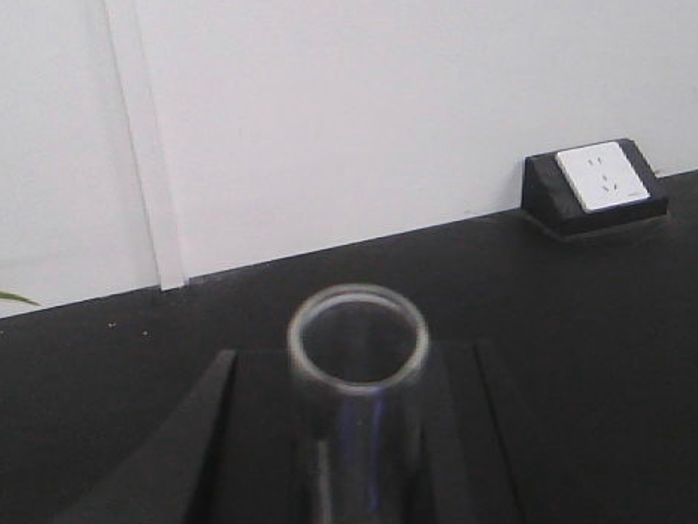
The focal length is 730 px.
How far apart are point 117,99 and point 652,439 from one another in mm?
542

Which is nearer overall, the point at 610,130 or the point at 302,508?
the point at 302,508

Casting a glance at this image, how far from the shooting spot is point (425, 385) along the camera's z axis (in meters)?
0.104

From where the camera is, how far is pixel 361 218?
2.748ft

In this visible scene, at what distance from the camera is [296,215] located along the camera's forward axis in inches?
31.77

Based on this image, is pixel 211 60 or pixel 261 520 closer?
pixel 261 520

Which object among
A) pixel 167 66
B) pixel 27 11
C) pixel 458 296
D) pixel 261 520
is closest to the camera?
pixel 261 520

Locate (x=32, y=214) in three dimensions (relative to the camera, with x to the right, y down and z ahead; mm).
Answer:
(-303, -46, 707)

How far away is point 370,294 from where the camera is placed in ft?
0.319

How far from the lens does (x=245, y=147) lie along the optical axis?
750mm

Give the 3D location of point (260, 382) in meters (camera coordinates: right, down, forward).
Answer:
(-0.013, 0.018, 0.108)

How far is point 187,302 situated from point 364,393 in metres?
0.690

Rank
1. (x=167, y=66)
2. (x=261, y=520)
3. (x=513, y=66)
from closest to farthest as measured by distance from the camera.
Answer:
(x=261, y=520) < (x=167, y=66) < (x=513, y=66)

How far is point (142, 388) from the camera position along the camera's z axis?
0.641 meters

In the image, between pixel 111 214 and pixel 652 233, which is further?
pixel 652 233

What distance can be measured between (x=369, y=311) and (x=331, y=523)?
2.7cm

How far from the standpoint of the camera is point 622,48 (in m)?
0.849

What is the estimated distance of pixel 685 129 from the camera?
0.937m

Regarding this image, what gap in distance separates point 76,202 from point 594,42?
591 millimetres

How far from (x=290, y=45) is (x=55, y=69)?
0.714 feet

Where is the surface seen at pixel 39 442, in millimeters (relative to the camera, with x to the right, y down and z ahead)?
(-243, 141, 593)

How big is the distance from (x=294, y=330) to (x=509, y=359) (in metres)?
0.584

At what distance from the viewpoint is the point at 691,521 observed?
502mm
